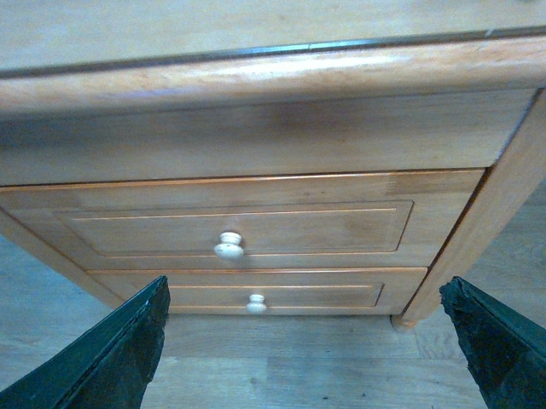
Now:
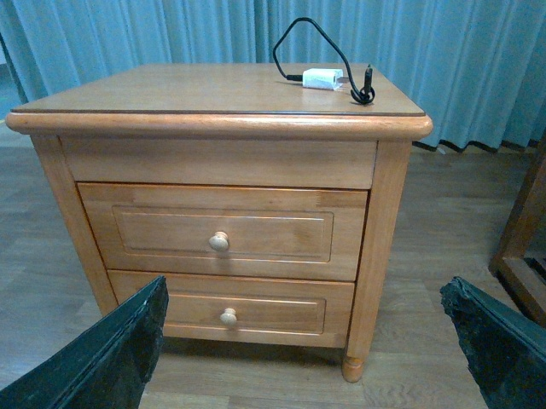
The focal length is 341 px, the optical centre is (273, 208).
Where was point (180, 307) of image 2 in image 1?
[193, 295]
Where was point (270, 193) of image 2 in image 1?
[306, 183]
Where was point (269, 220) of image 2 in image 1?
[304, 214]
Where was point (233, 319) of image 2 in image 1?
[261, 307]
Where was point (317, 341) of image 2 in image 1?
[367, 311]
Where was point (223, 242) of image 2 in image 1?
[236, 250]
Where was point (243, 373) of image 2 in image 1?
[278, 329]
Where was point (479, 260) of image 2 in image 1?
out of view
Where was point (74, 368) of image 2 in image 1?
on the gripper
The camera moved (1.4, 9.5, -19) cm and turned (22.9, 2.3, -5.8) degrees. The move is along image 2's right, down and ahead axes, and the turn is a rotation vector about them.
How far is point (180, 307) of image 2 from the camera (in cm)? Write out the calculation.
Same point in image 1: (193, 295)
Lens distortion: small
With the camera's turn undone = (193, 295) rotated by (-22.9, -2.3, 5.8) degrees = (141, 457)
Shift in y = 457 − 307 = 150 px
Pixels from centre = 457 − 208 = 249 px
Depth = (focal length × move down − pixels from centre × move ahead) ÷ shift = (341 × 9.5 − 249 × (-19)) ÷ 150 = (3239.5 − (-4731)) ÷ 150 = 7970.5 ÷ 150 = 53.1 cm
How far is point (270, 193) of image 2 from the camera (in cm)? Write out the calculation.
Same point in image 1: (306, 183)
Lens distortion: small
With the camera's turn undone = (306, 183) rotated by (-22.9, -2.3, 5.8) degrees = (289, 326)
Shift in y = 326 − 193 = 133 px
Pixels from centre = 326 − 208 = 118 px
Depth = (focal length × move down − pixels from centre × move ahead) ÷ shift = (341 × 9.5 − 118 × (-19)) ÷ 133 = (3239.5 − (-2242)) ÷ 133 = 5481.5 ÷ 133 = 41.2 cm
